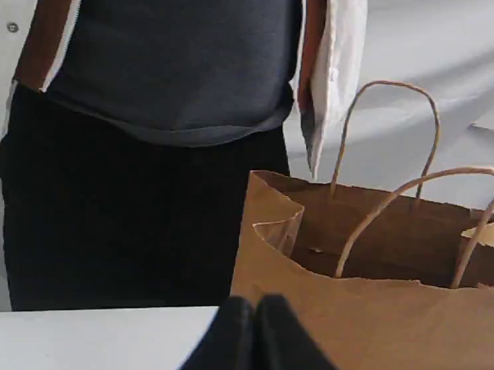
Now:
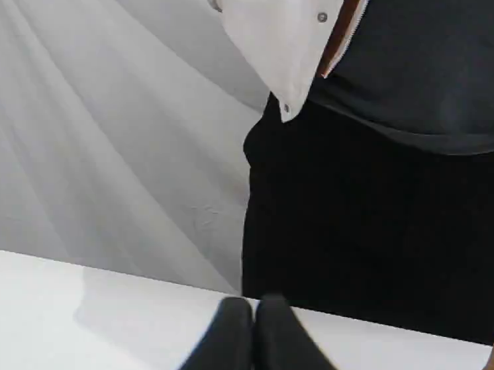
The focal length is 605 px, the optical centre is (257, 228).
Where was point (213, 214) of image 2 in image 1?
out of view
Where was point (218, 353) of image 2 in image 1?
on the gripper
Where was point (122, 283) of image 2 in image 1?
out of view
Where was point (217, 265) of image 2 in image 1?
out of view
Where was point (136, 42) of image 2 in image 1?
out of view
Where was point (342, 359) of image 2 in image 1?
[118, 355]
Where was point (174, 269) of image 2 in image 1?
out of view
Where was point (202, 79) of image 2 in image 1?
out of view
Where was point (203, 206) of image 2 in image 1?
out of view
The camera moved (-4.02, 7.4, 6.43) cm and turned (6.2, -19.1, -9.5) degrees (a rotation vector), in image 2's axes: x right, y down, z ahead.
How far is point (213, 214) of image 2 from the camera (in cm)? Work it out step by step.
Match in image 1: out of view, so can't triangulate
Estimated depth ~ 117.2 cm
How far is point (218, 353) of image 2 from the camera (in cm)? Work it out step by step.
Match in image 1: it moves with the camera, so can't triangulate
Estimated depth ~ 9.1 cm
